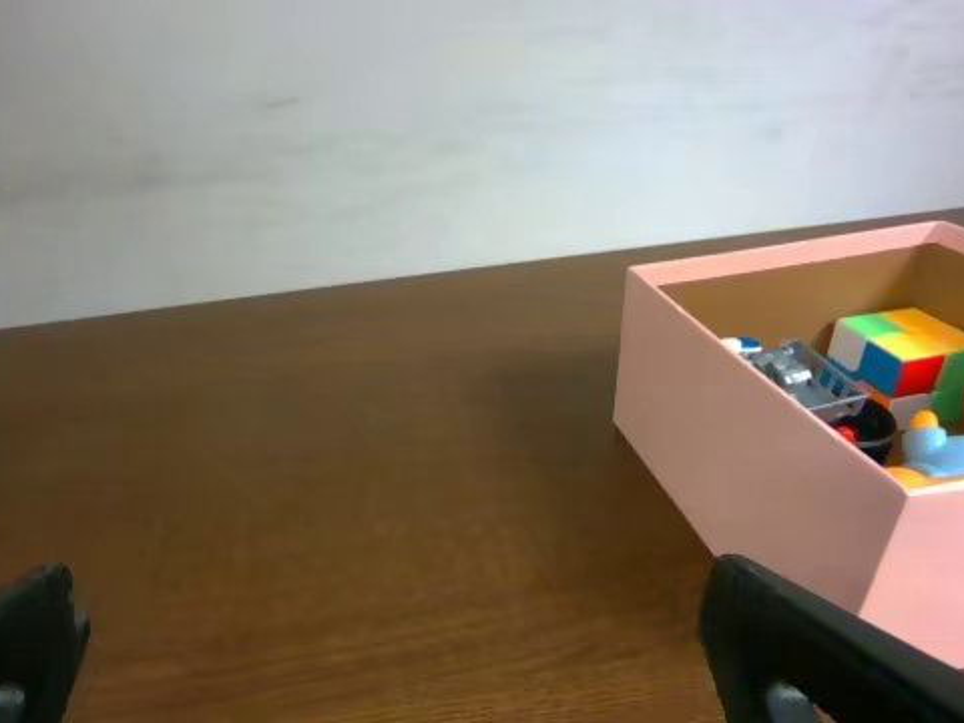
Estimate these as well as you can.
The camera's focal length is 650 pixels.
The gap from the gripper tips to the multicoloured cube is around 38 centimeters.
